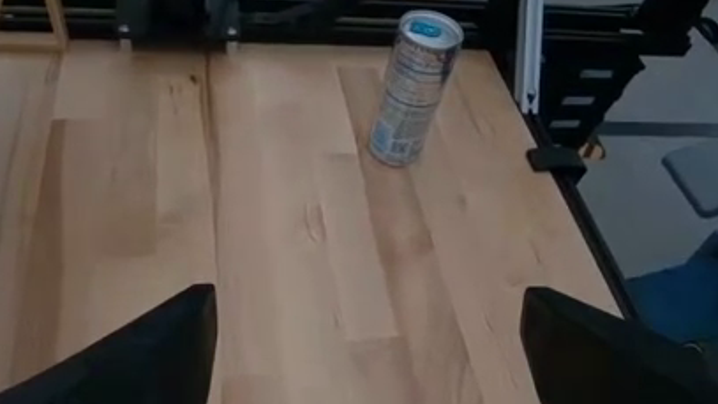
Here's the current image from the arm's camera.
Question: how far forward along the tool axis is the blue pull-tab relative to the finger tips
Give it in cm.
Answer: about 38.4 centimeters

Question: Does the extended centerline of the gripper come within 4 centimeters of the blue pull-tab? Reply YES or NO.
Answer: NO

